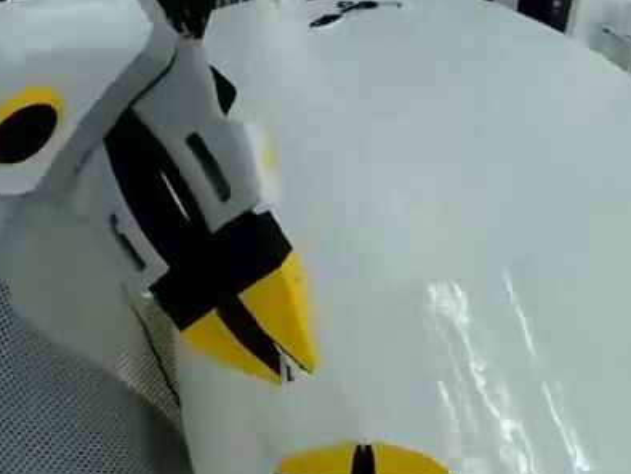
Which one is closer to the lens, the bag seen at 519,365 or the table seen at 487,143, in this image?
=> Closer: the bag
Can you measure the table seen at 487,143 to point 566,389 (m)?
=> They're about 0.284 metres apart.
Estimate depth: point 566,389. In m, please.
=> The camera is 0.169 metres from point 566,389.
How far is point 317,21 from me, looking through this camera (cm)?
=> I'd say 72.9 centimetres.
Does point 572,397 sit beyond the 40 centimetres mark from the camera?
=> nope
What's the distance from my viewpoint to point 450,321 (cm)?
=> 21.8 centimetres or so.
